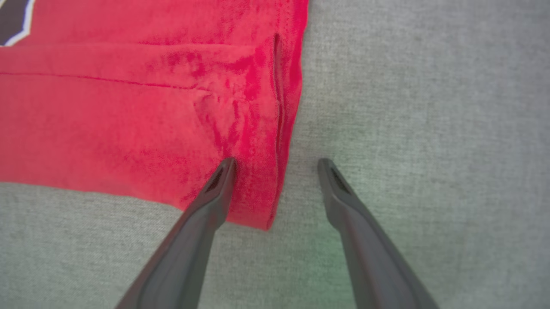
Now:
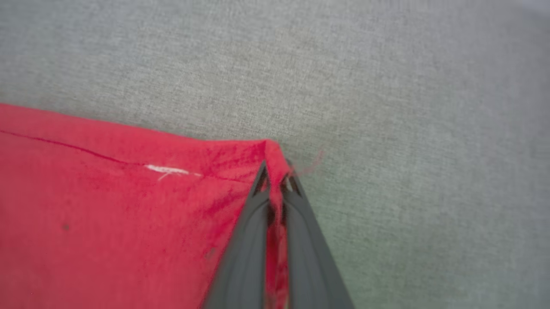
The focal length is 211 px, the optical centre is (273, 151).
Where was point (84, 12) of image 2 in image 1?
out of view
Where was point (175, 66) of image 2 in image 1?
out of view
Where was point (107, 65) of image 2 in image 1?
out of view
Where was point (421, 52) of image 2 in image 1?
out of view
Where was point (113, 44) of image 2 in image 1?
out of view
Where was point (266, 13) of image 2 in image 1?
out of view
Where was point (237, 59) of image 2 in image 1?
out of view
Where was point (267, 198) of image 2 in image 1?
moved
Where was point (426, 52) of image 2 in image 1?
out of view
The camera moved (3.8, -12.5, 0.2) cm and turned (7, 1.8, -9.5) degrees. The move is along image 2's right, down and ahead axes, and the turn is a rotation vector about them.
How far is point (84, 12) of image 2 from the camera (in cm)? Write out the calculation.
Match in image 1: out of view, so can't triangulate
Depth: about 13.6 cm
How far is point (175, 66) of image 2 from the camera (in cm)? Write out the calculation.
Match in image 1: out of view, so can't triangulate
Depth: about 13.0 cm
